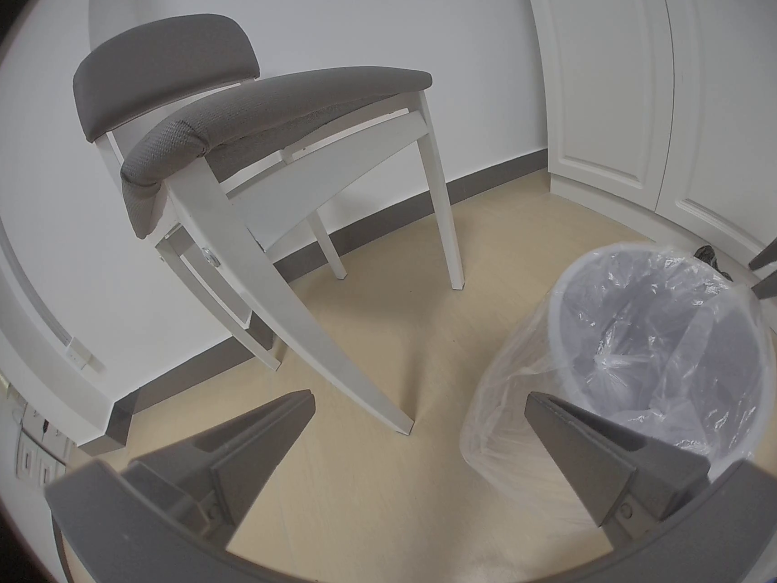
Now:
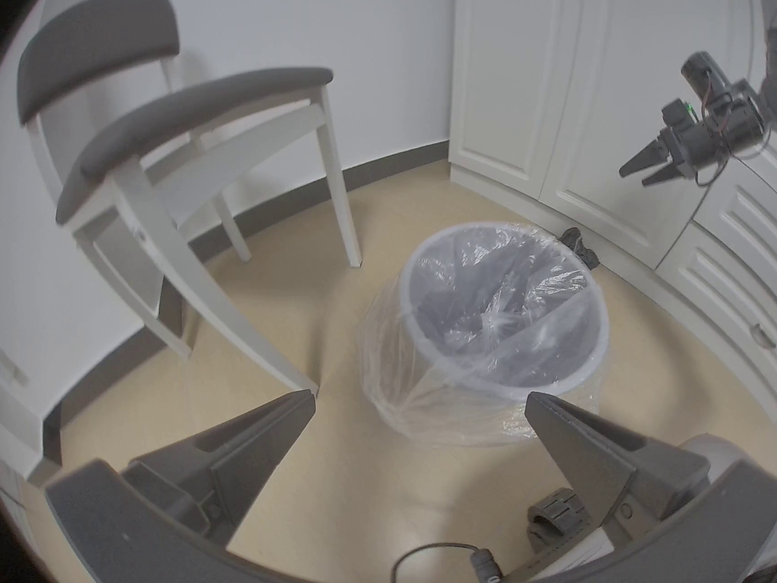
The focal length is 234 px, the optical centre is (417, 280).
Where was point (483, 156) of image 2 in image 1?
[588, 163]
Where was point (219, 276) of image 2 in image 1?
[311, 293]
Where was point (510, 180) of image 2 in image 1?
[621, 190]
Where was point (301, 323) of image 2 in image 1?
[398, 348]
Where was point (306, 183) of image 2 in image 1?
[404, 199]
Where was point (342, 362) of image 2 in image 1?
[441, 397]
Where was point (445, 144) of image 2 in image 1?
[543, 153]
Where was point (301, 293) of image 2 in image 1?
[398, 316]
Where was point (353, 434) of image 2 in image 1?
[446, 480]
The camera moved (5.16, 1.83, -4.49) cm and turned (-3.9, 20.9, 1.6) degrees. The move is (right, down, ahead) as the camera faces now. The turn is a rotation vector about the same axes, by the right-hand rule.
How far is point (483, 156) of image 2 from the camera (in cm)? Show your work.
Same point in image 1: (588, 163)
Lens distortion: too large to triangulate
Depth by eye: about 74.0 cm
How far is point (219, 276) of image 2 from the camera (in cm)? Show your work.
Same point in image 1: (311, 293)
Lens distortion: too large to triangulate
Depth by eye: about 58.5 cm
